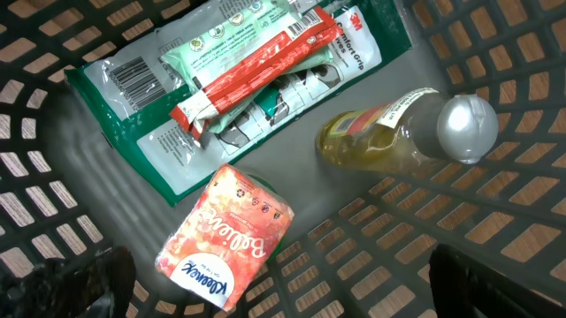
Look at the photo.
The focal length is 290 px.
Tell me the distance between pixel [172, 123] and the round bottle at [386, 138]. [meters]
roughly 0.180 m
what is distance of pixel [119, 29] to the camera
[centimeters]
roughly 21.9 cm
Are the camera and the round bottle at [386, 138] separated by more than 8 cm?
yes
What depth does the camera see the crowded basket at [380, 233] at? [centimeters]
roughly 21.3 cm
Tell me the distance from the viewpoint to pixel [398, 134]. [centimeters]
roughly 15.8 cm
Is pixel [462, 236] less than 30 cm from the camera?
yes
